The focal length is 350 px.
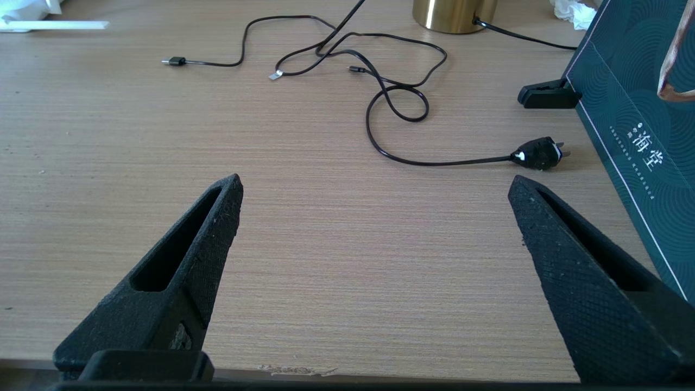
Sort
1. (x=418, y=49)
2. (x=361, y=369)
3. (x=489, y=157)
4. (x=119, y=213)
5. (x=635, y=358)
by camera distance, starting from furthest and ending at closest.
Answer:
(x=418, y=49) → (x=489, y=157) → (x=119, y=213) → (x=361, y=369) → (x=635, y=358)

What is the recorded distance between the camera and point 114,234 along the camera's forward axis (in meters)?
0.311

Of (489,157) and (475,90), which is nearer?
(489,157)

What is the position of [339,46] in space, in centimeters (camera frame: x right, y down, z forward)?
(-1.2, -20.9, 47.9)

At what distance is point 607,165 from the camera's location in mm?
346

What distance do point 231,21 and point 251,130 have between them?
0.244m

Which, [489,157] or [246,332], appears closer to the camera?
[246,332]

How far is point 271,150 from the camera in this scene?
365 mm

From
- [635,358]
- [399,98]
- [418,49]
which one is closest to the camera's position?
[635,358]

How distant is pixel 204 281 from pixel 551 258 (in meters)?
0.094

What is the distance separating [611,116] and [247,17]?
1.617ft

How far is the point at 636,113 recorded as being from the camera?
311 mm

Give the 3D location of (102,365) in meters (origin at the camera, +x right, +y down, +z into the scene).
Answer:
(-0.040, 0.027, 0.057)

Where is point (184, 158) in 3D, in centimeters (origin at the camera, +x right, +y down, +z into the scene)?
(-17.0, -4.2, 36.3)

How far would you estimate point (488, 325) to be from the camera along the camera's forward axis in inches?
10.20

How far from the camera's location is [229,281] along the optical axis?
283 mm

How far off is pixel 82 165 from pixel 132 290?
0.372 m

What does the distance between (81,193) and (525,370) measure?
1.364ft

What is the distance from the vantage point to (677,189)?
0.882 ft

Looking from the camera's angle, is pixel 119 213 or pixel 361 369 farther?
pixel 119 213

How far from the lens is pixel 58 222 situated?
1.049ft

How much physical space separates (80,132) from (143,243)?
187mm

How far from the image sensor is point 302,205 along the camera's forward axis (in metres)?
0.324
